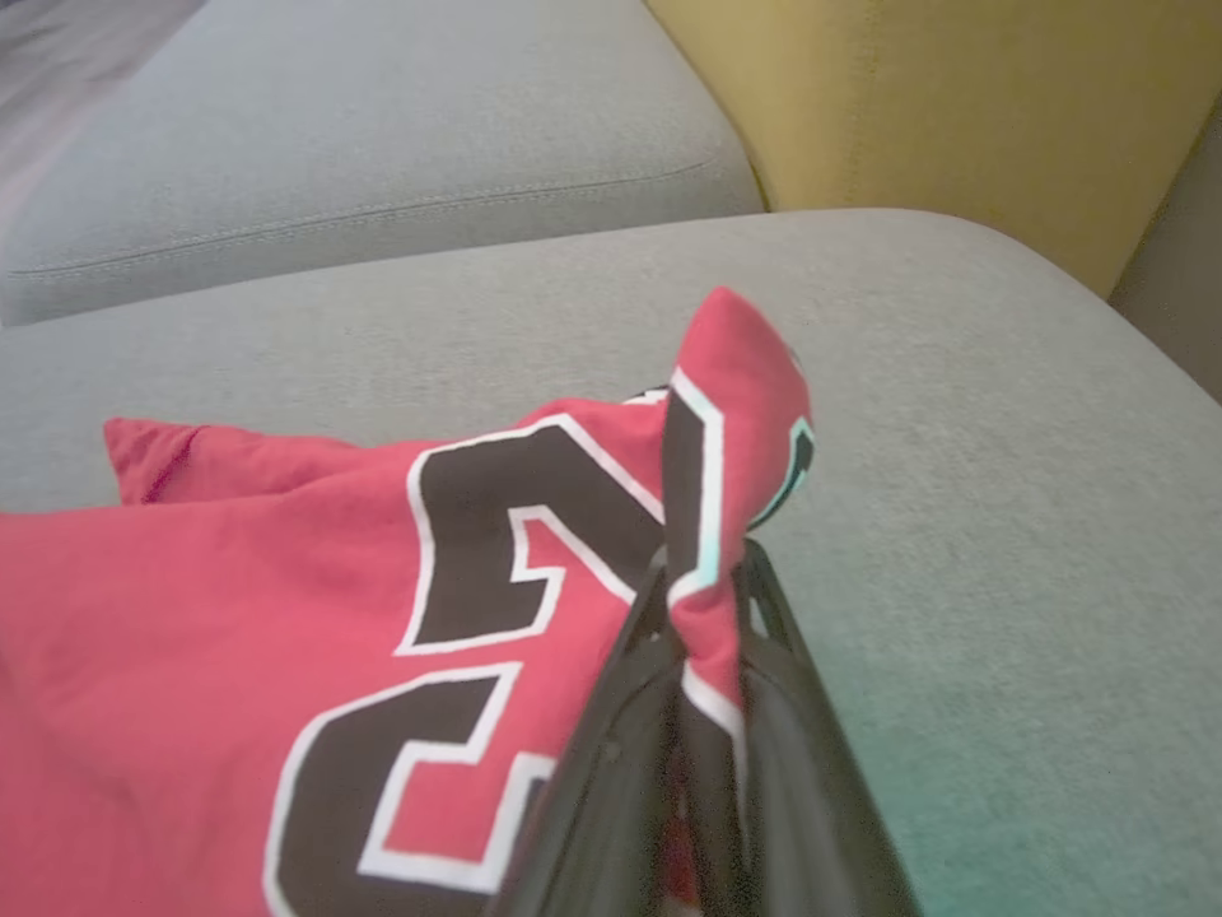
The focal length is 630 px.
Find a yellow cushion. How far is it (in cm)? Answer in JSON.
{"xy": [1002, 112], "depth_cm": 39.6}
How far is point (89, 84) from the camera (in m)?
1.65
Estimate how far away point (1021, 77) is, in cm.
38.1
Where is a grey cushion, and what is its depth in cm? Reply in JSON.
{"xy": [335, 131], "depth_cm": 43.9}
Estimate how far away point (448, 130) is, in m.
0.44
